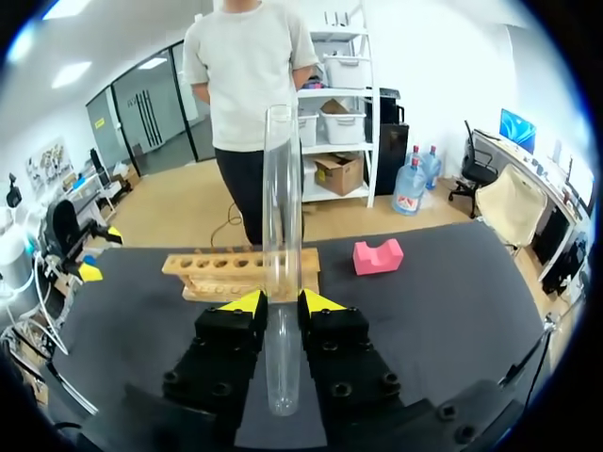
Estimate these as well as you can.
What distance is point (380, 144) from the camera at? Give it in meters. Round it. The depth is 1.46 meters.
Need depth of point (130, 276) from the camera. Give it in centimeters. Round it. It's 35 centimeters away.
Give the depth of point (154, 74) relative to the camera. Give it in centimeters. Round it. It's 215 centimeters away.
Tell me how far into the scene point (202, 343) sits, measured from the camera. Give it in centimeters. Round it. Somewhere near 6 centimeters.
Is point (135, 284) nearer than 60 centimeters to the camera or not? yep
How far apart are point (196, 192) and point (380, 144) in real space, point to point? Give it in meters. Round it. Approximately 2.15 meters.
